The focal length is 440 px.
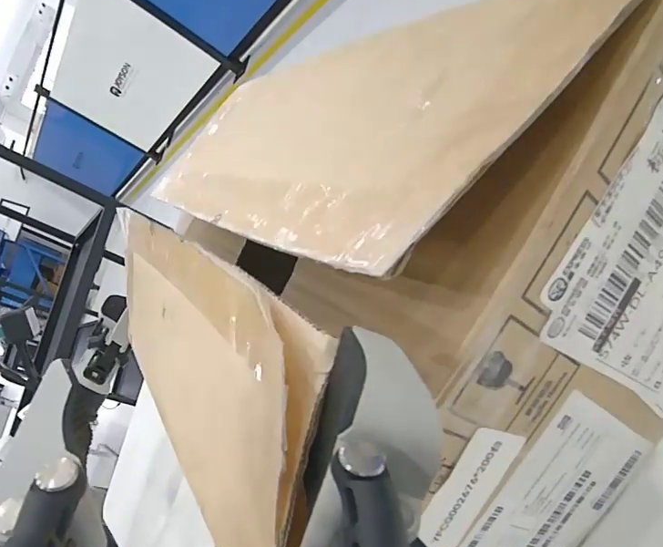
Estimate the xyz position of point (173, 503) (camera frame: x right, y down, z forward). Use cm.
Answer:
(-20.2, 30.7, 50.9)

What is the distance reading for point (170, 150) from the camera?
123.58 inches

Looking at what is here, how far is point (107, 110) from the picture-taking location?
2.92 m

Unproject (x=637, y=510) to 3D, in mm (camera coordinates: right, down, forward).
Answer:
(146, 114, 227)

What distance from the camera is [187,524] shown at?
18.56 inches

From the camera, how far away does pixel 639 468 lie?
9.42 inches

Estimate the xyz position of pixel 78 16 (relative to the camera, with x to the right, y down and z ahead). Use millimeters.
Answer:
(-1354, -1404, 2312)

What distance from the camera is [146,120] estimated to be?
9.817ft

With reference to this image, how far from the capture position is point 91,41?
244.8 centimetres

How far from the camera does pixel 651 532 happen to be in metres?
0.22

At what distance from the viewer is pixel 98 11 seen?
2.30 meters

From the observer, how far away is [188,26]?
2.43m
